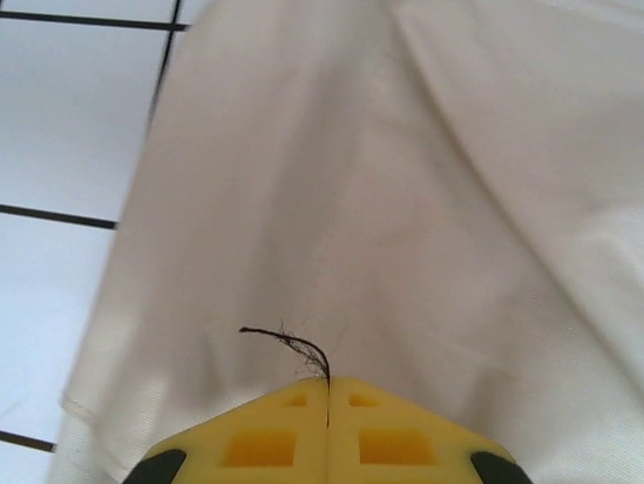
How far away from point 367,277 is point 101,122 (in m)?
0.15

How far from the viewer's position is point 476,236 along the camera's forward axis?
149 mm

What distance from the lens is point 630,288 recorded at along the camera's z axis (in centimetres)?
12.9

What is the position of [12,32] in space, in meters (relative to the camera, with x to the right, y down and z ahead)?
(-0.160, -0.108, 0.234)

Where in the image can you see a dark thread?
[290, 342]

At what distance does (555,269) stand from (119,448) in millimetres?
154

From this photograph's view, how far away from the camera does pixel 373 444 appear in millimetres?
73

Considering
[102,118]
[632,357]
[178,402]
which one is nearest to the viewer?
[632,357]

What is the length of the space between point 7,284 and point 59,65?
11.0 centimetres

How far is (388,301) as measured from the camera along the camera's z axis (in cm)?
15.4

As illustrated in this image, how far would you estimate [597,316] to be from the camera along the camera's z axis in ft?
0.44

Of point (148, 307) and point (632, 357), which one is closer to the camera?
point (632, 357)

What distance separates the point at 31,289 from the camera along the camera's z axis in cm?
21.4

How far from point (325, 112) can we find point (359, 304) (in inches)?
2.76

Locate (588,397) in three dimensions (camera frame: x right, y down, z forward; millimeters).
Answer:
(76, 44, 132)

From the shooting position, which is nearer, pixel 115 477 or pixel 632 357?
pixel 632 357

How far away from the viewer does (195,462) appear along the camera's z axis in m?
0.06

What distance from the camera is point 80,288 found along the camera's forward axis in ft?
0.69
